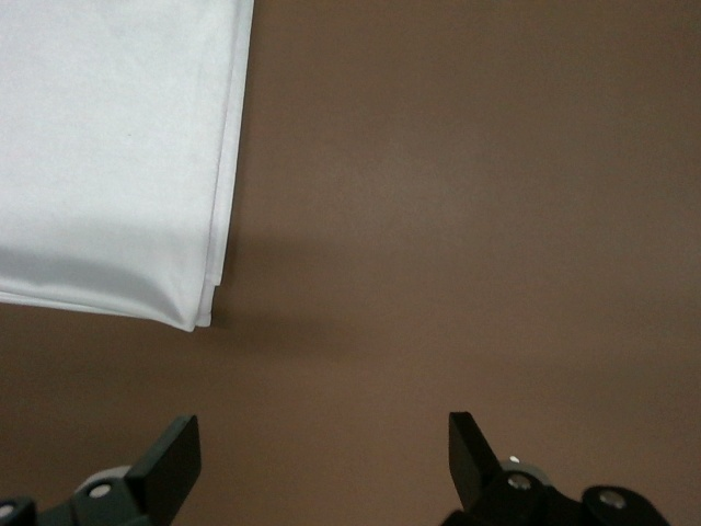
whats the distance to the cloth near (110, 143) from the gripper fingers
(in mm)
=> 316 millimeters
